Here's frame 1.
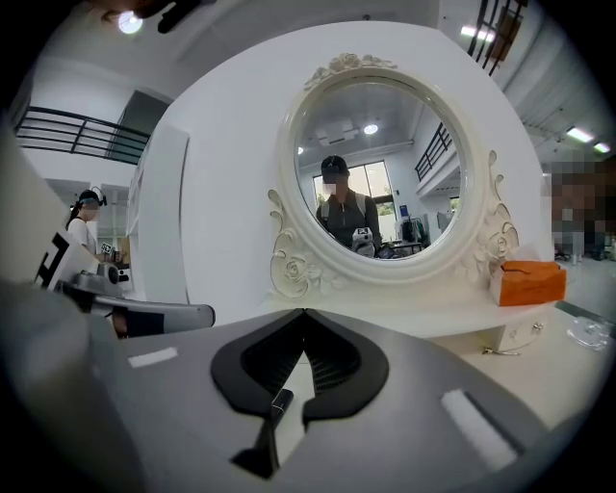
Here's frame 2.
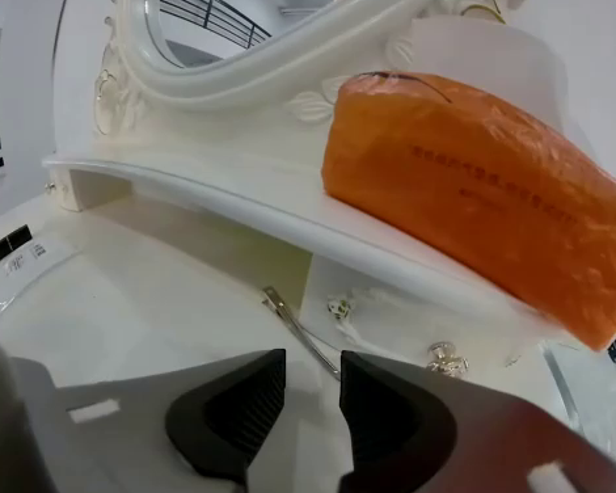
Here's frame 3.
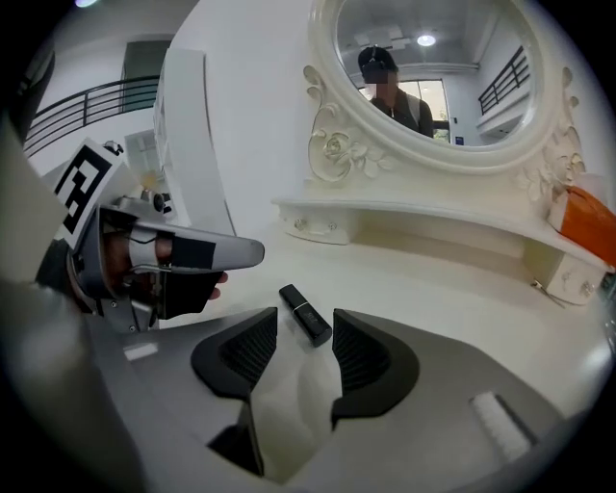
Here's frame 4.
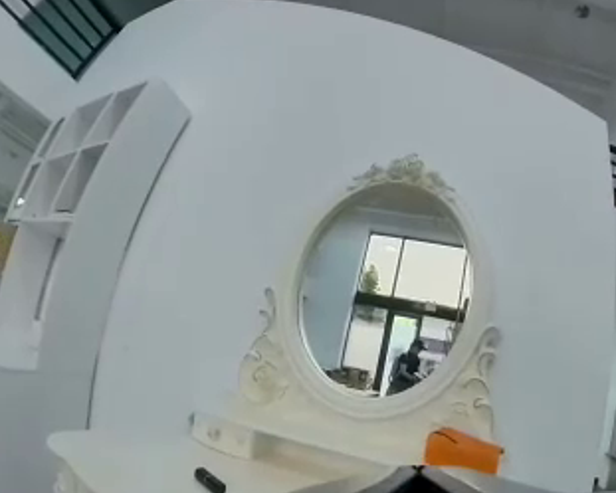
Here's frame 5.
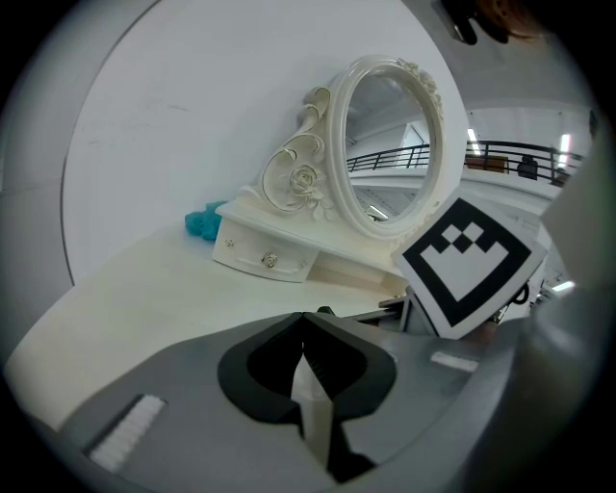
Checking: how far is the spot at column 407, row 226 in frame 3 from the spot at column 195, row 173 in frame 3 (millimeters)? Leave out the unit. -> 1005
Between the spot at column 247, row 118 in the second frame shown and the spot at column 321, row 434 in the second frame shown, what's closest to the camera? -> spot at column 321, row 434 in the second frame shown
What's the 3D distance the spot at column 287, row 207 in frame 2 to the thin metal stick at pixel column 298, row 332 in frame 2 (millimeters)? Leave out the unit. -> 91
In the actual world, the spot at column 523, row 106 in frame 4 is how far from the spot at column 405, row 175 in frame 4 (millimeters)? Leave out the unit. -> 556
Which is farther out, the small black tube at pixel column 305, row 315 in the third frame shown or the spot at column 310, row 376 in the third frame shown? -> small black tube at pixel column 305, row 315 in the third frame shown
